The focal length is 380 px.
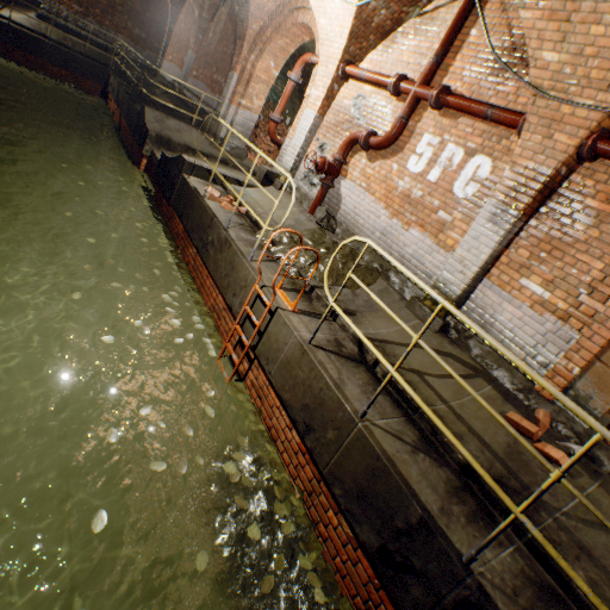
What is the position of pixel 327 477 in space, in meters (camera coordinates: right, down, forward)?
(0.20, 1.60, 3.70)

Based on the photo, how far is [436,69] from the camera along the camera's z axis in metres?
5.89

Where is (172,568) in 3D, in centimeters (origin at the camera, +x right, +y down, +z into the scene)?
(-194, 382, 581)

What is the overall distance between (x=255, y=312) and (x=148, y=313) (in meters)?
4.26

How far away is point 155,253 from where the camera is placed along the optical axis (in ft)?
27.4

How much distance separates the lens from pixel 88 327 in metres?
9.50

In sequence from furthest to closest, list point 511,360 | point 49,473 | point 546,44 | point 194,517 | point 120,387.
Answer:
point 120,387 > point 49,473 > point 194,517 > point 546,44 > point 511,360

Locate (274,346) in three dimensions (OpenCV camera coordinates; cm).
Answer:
(-36, 47, 454)

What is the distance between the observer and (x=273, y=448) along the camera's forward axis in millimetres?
4414

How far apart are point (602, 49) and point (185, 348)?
6.66 meters

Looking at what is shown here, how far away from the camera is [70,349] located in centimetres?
881

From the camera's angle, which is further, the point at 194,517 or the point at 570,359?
the point at 194,517

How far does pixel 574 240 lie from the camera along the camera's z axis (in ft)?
14.2

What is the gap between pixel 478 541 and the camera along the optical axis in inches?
118

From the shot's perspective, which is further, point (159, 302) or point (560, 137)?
point (159, 302)

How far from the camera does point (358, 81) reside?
730cm

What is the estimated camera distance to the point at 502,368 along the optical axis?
4.72 m

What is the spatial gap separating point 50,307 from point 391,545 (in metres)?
10.0

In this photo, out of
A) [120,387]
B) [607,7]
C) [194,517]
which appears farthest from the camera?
[120,387]

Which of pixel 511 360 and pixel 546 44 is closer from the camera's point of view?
pixel 511 360

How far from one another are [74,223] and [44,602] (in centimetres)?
1146

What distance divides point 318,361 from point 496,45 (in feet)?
16.9

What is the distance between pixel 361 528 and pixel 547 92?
4.97 meters
